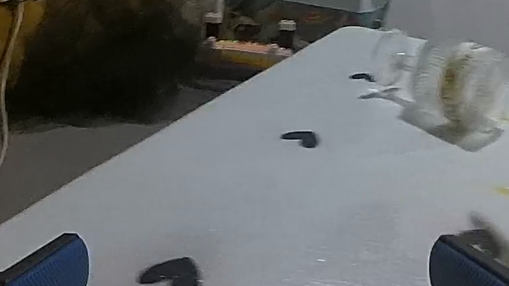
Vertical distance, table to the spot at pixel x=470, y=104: 29 mm
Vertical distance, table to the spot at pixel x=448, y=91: 37 mm
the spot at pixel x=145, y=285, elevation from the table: 0 mm
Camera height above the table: 164 mm
